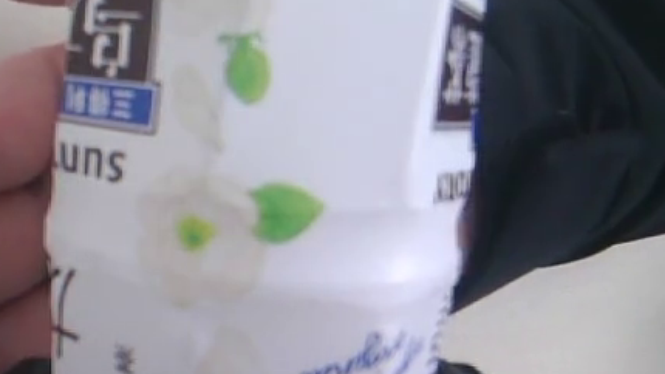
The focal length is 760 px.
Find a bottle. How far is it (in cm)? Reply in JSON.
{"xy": [265, 150], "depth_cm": 8.2}
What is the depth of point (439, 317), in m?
0.10
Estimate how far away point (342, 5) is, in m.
0.08
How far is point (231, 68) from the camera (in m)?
0.08
